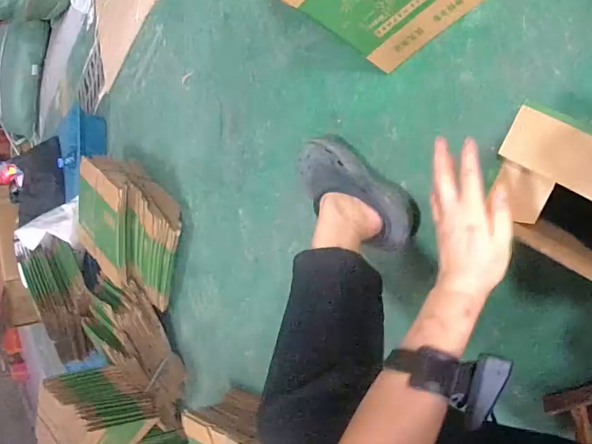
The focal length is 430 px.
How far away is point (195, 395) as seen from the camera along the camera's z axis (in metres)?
1.30

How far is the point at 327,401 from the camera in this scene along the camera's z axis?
0.41 m

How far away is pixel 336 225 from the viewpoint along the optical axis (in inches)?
25.46

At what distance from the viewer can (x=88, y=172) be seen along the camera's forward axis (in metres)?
1.19

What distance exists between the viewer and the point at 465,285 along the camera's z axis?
33.8 centimetres

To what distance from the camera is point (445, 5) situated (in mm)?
587

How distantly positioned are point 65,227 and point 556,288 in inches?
57.93

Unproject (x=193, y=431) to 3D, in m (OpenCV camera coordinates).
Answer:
(-0.288, 0.492, 0.955)

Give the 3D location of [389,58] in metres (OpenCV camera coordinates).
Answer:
(0.144, -0.275, 0.676)

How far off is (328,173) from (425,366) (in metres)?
0.45

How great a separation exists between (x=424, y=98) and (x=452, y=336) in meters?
0.46

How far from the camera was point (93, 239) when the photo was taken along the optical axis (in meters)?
1.23

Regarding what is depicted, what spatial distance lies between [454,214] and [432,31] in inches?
16.26

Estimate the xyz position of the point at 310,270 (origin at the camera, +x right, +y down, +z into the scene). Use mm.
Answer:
(19, 68, 607)

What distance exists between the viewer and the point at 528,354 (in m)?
0.58

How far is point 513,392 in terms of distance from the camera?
59.7 cm
